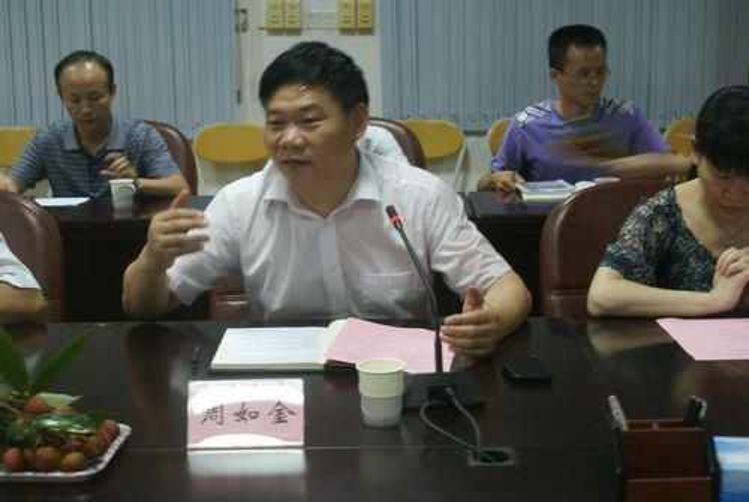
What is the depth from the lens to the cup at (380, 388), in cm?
194.2
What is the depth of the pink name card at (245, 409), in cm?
187.3
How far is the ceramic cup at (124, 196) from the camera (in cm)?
395.0
